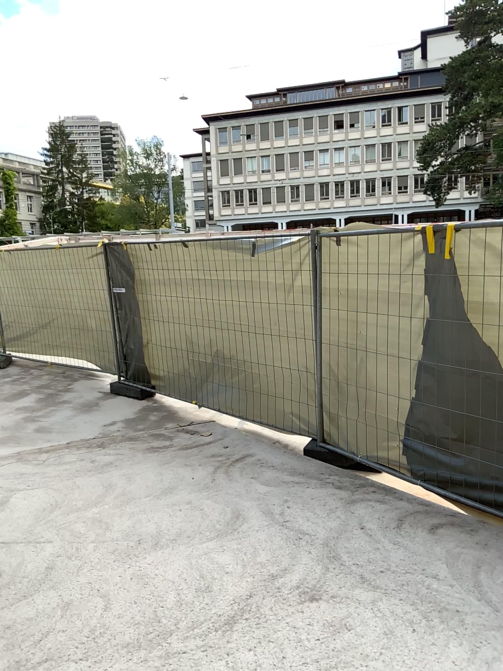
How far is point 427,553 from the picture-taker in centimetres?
297

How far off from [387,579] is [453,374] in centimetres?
151

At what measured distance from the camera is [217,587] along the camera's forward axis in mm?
2744

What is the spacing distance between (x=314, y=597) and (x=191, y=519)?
3.78ft

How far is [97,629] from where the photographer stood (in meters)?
2.46

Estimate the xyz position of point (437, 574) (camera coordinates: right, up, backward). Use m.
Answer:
(0.92, -1.19, -2.76)

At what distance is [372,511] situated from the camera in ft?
11.6

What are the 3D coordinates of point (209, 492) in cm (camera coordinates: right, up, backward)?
(-31, -113, -398)

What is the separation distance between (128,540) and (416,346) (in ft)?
7.85

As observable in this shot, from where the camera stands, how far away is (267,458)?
185 inches

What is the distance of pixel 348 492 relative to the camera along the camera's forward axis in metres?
3.87

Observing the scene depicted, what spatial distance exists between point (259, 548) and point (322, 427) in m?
1.92

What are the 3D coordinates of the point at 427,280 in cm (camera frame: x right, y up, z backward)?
(117, 36, -375)

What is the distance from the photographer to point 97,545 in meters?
3.26

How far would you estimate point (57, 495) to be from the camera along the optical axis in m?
4.09

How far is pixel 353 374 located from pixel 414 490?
1080 mm

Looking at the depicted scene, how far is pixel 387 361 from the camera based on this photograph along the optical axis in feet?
14.2
